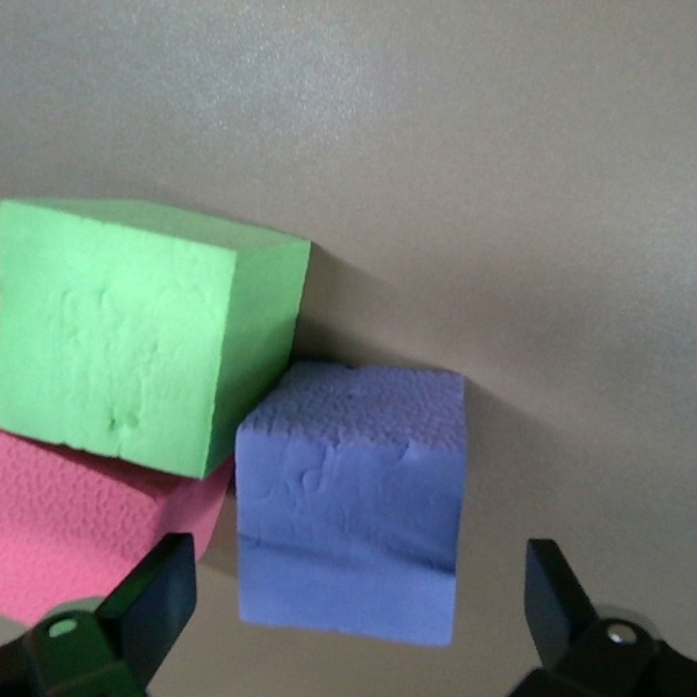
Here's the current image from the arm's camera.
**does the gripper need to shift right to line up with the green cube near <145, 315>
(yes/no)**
no

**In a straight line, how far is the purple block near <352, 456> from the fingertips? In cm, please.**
4.4

